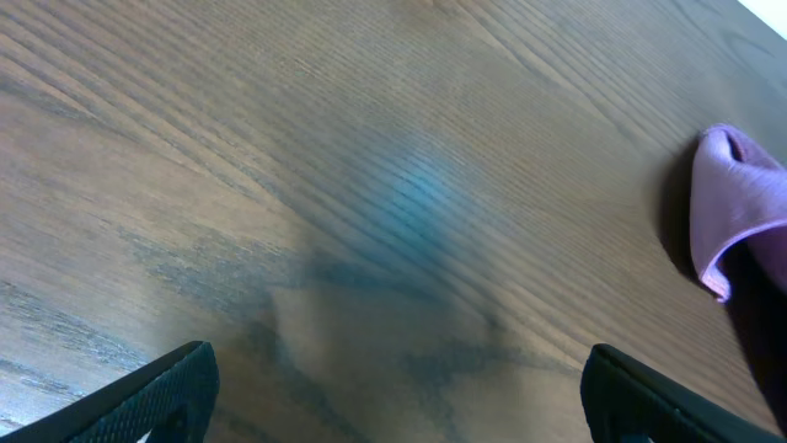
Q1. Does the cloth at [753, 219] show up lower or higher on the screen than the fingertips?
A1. higher

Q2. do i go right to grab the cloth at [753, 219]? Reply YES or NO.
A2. YES

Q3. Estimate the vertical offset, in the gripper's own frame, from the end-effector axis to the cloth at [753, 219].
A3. 0.030 m down

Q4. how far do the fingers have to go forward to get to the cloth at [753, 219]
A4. 0.142 m

